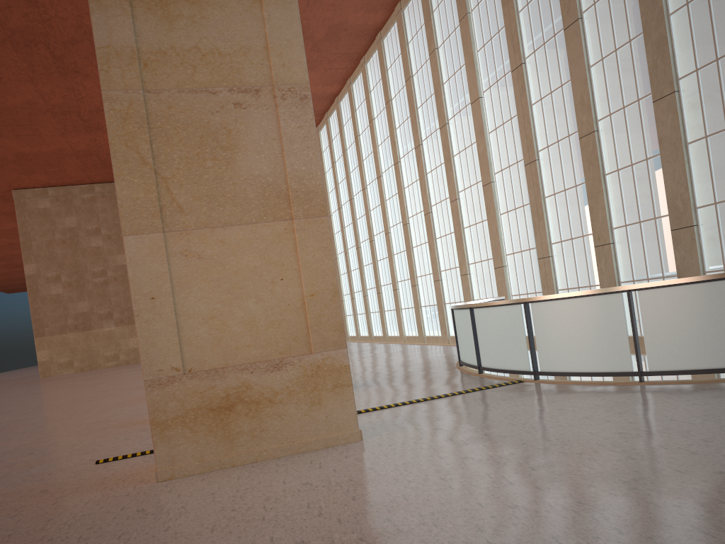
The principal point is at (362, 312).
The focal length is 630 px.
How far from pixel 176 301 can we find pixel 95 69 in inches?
1240

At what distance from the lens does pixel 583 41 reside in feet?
63.4

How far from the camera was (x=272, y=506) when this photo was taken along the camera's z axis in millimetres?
6930

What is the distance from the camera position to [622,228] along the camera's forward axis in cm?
1896

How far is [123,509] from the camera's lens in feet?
25.2

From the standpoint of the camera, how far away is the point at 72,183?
57.9m

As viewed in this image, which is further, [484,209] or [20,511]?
[484,209]

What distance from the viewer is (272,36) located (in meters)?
9.57

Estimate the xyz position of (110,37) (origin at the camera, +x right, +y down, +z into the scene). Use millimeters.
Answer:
(-3580, -3923, 8912)

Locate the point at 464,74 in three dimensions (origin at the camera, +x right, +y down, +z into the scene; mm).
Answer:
(4393, -10261, 26901)

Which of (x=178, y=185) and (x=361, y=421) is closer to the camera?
(x=178, y=185)

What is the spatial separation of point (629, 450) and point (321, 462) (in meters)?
3.93

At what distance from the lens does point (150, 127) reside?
906 centimetres

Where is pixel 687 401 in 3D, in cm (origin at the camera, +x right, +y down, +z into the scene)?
(477, 129, 920)

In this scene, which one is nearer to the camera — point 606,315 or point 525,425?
point 525,425

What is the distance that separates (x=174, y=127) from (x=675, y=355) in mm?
8965

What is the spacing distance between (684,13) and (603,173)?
4.87m

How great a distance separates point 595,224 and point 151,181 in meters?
15.1

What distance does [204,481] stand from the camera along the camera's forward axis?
8541 millimetres

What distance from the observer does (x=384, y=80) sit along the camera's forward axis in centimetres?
3549

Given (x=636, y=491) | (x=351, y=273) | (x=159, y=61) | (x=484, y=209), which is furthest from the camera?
(x=351, y=273)

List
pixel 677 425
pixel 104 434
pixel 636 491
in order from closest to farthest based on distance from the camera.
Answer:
pixel 636 491, pixel 677 425, pixel 104 434

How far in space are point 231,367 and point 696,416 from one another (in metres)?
6.41
